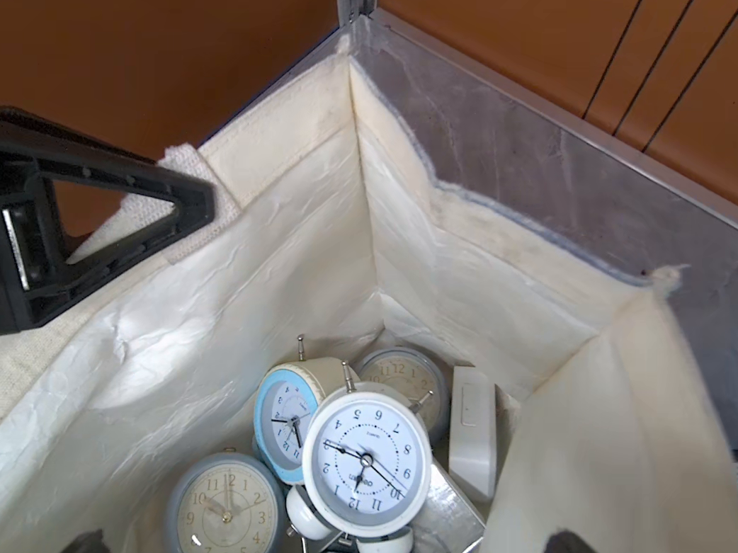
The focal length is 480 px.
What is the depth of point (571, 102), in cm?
55.5
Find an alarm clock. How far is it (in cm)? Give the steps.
Position in the image: (224, 508)
Opposite edges: (165, 511), (280, 538)
Size in the image = √((280 - 165)² + (538 - 511)²) = 118 px
Physical size ≈ 8.2 cm
Depth = focal length · physical size / size in the image = 480 · 8.2 / 118 = 33.4 cm
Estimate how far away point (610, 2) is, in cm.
45.5
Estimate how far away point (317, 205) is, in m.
0.24
